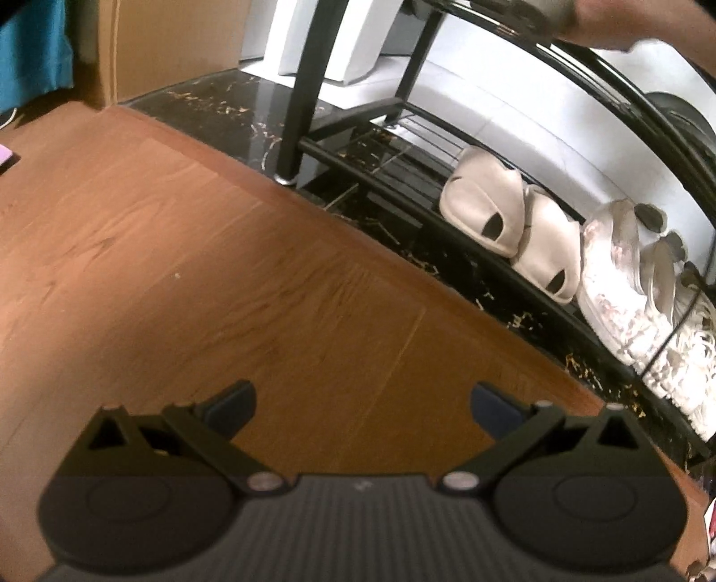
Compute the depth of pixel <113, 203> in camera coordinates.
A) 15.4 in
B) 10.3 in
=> B
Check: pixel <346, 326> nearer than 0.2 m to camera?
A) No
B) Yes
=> A
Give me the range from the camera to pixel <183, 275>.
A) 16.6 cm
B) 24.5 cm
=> B
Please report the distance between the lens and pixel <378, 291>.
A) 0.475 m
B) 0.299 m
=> B
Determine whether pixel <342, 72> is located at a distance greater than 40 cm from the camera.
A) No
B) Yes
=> B
